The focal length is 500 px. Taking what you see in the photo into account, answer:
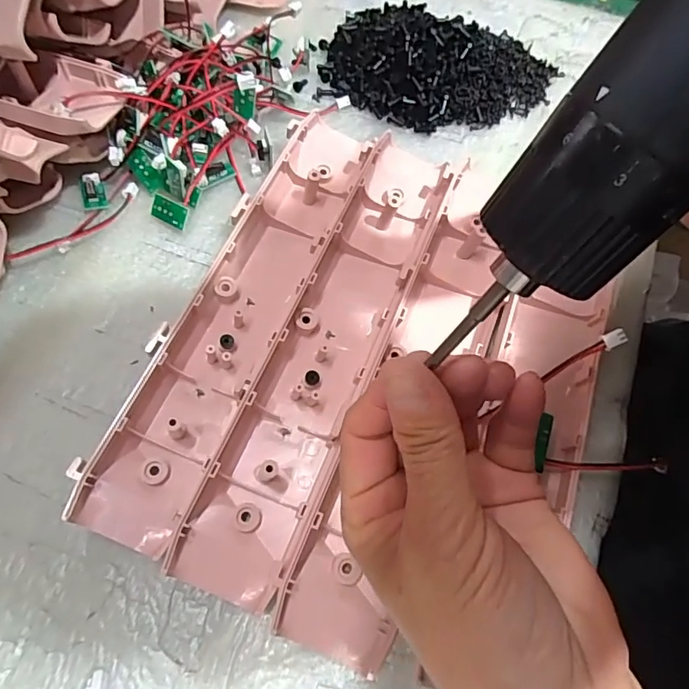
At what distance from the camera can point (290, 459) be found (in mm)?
251

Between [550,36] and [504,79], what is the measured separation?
2.88 inches

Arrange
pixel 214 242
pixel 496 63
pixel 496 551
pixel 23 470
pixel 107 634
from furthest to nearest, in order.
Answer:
pixel 496 63, pixel 214 242, pixel 23 470, pixel 107 634, pixel 496 551

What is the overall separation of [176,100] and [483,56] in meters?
0.22

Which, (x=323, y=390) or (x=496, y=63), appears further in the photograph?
(x=496, y=63)

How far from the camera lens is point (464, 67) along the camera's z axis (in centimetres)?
35.4

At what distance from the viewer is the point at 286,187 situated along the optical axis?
1.064 feet

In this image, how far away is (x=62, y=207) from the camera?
1.081 ft

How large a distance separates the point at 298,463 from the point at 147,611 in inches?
3.65

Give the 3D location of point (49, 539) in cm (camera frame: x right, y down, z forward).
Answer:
(-14.2, 9.3, 23.9)

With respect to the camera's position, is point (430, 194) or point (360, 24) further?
point (360, 24)

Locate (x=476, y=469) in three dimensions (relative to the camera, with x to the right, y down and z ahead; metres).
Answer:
(0.047, 0.045, 0.178)

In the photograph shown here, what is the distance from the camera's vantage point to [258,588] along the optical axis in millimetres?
219

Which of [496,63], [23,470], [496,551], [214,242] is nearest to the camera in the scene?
[496,551]

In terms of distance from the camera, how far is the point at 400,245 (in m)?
0.30

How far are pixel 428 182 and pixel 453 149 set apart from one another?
43mm

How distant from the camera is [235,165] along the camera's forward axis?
339mm

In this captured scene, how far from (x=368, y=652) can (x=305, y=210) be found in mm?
244

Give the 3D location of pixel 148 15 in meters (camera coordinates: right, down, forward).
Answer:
(-0.136, -0.229, 0.346)

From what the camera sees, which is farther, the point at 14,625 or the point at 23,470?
the point at 23,470

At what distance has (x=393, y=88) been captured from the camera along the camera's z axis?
0.35 meters

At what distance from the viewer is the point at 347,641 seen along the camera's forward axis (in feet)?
0.69

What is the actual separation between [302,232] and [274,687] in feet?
0.77
